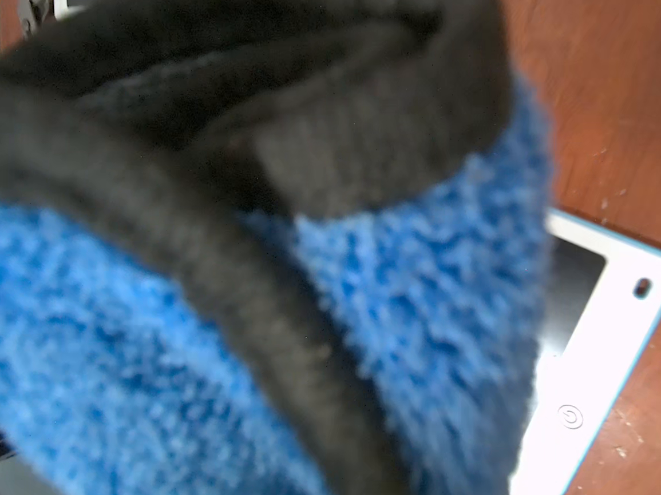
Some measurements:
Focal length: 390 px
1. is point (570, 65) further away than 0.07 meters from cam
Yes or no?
yes
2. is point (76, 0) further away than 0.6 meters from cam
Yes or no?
no
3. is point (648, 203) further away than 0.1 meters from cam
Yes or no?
yes
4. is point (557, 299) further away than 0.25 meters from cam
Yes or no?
no
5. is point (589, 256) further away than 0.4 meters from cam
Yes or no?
no
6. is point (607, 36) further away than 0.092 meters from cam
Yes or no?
yes
